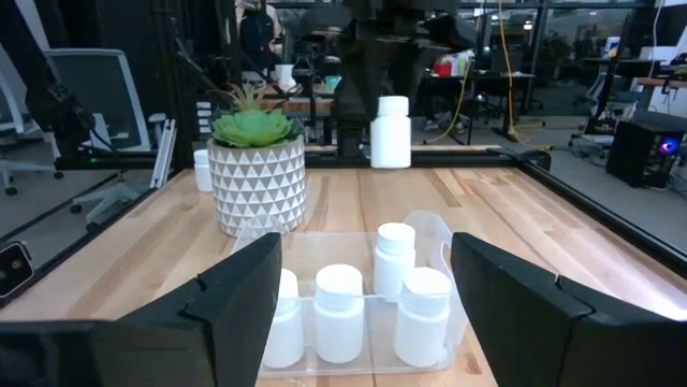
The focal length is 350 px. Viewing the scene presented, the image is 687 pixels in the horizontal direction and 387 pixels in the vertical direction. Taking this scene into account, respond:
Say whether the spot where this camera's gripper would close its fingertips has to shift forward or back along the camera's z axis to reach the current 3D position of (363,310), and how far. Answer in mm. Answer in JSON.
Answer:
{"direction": "forward", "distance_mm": 146}

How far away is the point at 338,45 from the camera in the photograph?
1.034ft

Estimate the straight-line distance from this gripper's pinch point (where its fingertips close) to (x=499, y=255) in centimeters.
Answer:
3.6

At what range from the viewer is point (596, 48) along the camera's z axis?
3662 millimetres

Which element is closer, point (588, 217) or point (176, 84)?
point (588, 217)

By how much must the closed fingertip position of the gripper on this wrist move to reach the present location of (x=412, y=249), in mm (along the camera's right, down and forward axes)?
(57, 35, 227)

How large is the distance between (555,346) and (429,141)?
134.50 inches

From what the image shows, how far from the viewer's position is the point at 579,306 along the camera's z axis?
66mm

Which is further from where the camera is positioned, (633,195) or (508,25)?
(508,25)

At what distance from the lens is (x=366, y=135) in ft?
2.448

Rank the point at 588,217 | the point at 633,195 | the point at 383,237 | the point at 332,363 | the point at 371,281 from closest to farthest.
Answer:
the point at 332,363 → the point at 383,237 → the point at 371,281 → the point at 588,217 → the point at 633,195

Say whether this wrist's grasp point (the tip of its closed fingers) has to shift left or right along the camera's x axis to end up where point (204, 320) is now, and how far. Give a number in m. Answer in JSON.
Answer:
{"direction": "left", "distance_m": 0.033}

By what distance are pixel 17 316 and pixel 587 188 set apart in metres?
3.375

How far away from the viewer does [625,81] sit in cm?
346.5

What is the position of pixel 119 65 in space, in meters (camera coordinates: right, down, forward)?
(-1.350, -0.781, 2.103)

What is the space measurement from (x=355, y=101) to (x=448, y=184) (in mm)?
240

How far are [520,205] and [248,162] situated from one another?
17.12 inches

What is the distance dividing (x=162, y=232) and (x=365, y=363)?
358mm

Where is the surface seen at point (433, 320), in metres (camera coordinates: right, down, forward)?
(0.064, 0.090, 0.247)

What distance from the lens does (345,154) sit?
75.6 cm

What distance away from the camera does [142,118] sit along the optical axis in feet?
7.511

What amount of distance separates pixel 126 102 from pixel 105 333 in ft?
8.650

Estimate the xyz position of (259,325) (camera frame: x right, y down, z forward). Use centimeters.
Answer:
(-1.9, 3.0, 8.1)

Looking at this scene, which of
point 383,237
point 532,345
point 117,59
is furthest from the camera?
point 117,59

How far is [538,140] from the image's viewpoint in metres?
3.823

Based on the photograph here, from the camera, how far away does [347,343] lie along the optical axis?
0.865 ft

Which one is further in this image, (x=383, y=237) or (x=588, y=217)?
(x=588, y=217)
